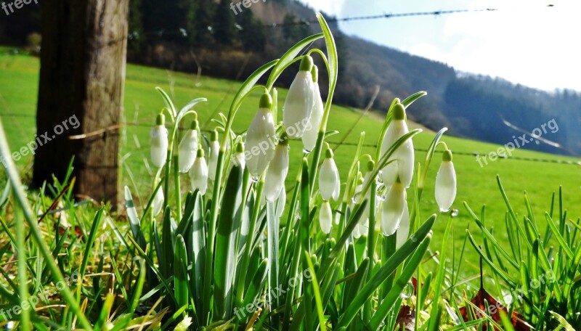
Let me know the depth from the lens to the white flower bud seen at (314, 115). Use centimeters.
21.8 cm
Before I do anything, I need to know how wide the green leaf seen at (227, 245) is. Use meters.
0.007 m
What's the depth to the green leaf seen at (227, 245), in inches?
8.8 in
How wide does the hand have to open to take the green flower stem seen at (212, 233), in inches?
0.1 in
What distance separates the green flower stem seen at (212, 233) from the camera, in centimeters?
23.2 cm
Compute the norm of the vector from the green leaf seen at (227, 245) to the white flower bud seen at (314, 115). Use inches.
2.1 in
